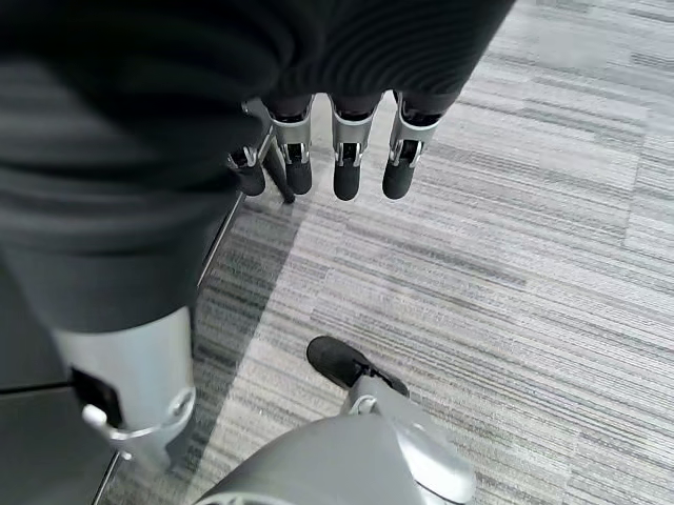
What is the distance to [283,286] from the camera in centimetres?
63.3

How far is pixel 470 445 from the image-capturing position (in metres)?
0.524

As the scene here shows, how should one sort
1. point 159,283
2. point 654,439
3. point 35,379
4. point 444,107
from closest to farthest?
point 159,283, point 444,107, point 35,379, point 654,439

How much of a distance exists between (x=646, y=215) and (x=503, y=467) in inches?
19.40

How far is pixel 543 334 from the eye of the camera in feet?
1.809

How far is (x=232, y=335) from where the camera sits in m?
0.625

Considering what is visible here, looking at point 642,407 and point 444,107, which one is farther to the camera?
point 642,407

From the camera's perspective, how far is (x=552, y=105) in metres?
0.635

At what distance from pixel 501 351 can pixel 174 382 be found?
1.916 ft

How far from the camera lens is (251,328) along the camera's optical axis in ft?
2.043

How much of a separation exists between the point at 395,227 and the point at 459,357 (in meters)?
0.253

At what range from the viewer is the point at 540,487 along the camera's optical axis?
1.643ft

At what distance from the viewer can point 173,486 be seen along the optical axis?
1.904 feet

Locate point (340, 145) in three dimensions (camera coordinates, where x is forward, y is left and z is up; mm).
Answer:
(154, -9, 56)

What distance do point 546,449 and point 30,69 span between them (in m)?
0.679

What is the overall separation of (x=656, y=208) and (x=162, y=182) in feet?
2.636

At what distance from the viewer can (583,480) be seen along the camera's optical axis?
49.5 centimetres

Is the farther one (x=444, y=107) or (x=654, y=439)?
(x=654, y=439)

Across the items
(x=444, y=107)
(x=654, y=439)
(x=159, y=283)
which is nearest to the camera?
(x=159, y=283)

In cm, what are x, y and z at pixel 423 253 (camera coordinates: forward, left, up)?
(60.8, -18.9, 2.5)

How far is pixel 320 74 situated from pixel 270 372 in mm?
584

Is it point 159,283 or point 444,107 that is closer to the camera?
point 159,283

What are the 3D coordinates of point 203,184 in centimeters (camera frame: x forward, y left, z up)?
(6.7, 2.3, 1.6)
